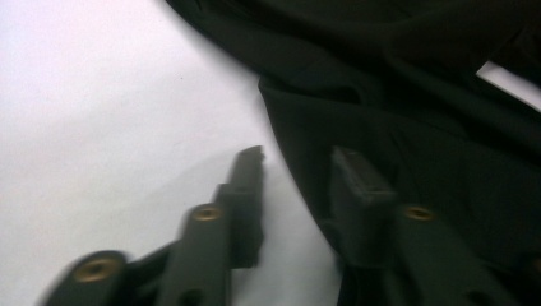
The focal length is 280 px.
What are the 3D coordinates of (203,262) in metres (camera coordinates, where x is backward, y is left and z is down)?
(-0.052, 0.013, 0.021)

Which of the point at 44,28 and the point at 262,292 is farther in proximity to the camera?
the point at 44,28

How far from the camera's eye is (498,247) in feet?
0.311

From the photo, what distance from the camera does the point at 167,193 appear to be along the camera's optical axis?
10.8 cm

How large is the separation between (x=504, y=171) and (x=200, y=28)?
0.518ft

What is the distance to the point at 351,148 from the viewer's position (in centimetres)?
10.7

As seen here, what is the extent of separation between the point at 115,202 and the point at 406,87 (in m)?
0.141

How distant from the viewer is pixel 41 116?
115 mm

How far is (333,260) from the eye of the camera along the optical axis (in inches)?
3.96

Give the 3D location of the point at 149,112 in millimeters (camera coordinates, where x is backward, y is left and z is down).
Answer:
(-123, 54, -18)

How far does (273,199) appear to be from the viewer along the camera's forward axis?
0.111 m

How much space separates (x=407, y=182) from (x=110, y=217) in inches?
4.37

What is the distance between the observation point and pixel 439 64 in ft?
0.504

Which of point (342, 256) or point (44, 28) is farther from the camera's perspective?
point (44, 28)

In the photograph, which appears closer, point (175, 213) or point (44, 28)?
point (175, 213)

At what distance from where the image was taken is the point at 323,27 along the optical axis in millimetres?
138

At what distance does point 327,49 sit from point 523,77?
0.122 metres

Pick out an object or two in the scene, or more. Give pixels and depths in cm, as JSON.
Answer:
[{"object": "dark fabric", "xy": [415, 128], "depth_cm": 12.2}]
